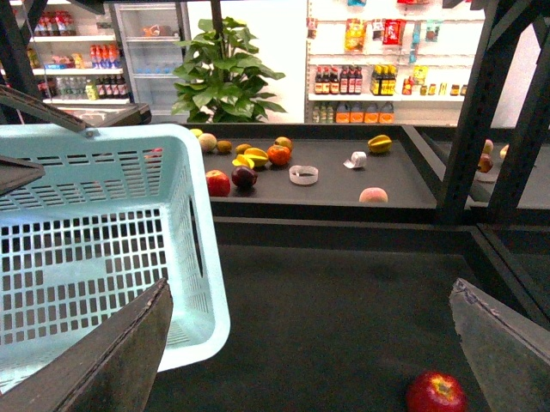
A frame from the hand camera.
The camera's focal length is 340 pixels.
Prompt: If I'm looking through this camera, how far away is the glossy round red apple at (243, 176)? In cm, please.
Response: 108.7 cm

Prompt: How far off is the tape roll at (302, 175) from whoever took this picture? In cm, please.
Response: 115.9 cm

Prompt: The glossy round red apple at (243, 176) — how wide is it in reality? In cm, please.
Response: 7.7 cm

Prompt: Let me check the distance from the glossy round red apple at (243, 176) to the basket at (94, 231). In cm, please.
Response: 60.1 cm

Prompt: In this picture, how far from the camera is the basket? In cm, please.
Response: 53.1 cm

